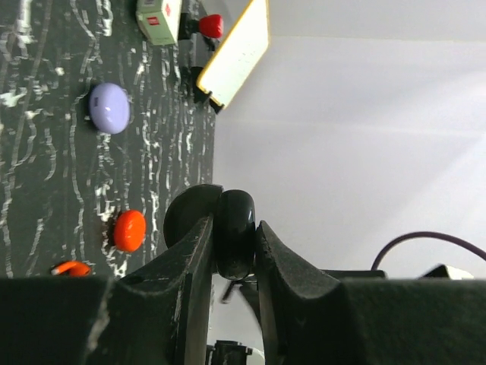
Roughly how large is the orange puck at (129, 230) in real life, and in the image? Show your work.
Real size ≈ 4.7 cm
Edges: (125, 251), (134, 210)
Apparent size = √((134 − 125)² + (251 − 210)²) = 42 px
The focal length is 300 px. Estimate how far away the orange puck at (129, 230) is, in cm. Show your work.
Depth = focal length × real size ÷ apparent size = 300 × 4.7 ÷ 42 = 33.6 cm
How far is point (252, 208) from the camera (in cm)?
13.9
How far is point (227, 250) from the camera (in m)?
0.131
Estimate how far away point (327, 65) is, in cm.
82.8
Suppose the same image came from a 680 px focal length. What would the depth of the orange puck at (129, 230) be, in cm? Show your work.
Depth = focal length × real size ÷ apparent size = 680 × 4.7 ÷ 42 = 76.1 cm
